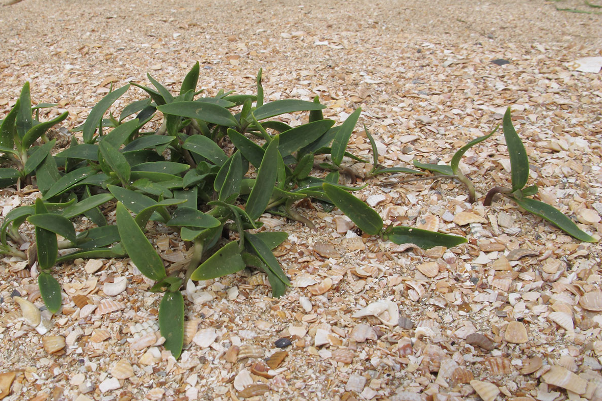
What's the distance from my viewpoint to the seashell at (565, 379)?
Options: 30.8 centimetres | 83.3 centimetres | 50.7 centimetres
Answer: 30.8 centimetres
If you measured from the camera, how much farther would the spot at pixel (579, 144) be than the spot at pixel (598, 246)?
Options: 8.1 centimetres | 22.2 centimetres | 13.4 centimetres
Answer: 8.1 centimetres
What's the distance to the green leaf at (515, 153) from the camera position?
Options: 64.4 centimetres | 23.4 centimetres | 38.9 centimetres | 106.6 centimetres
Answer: 38.9 centimetres
